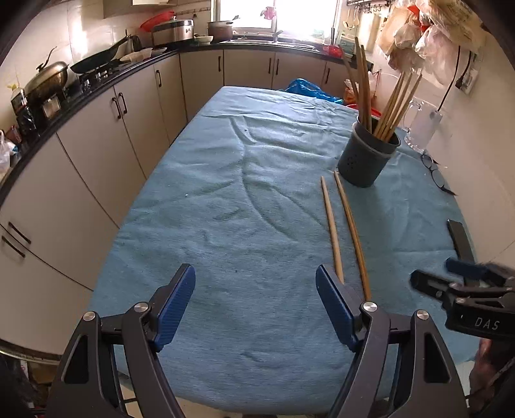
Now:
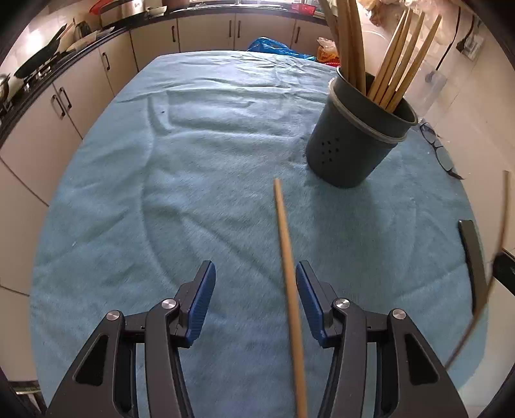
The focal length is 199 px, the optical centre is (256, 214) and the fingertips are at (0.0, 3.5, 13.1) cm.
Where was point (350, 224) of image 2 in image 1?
[364, 206]
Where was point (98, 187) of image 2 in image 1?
[204, 165]
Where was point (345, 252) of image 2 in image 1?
[361, 219]
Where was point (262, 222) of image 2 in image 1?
[315, 196]
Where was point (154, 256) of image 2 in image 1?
[253, 205]
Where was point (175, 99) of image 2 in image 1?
[251, 122]
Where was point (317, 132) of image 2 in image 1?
[344, 155]
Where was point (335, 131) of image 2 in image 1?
[354, 152]
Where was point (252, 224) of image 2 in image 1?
[310, 197]
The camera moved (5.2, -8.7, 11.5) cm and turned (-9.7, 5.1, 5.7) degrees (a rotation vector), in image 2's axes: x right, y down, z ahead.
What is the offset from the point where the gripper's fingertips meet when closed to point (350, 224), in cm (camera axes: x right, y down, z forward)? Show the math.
Same point in image 1: (364, 206)
Lens distortion: too large to triangulate
Depth by eye ≈ 17.3 cm
Right of the camera ≈ 8.9 cm
Down from the camera ≈ 1.0 cm
From the fingertips = (right, down, depth) − fingertips = (8.9, 1.0, 17.3) − (0.0, 3.5, 13.1) = (8.9, -2.5, 4.2) cm
Between the fingers? no
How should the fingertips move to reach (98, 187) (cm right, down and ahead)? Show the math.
Same point in image 1: (204, 165)
Lens distortion: too large to triangulate
Depth by eye ≈ 15.9 cm
Right of the camera ≈ -16.7 cm
Down from the camera ≈ -2.9 cm
From the fingertips = (right, down, depth) − fingertips = (-16.7, -2.9, 15.9) − (0.0, 3.5, 13.1) = (-16.7, -6.4, 2.8) cm
Between the fingers? no
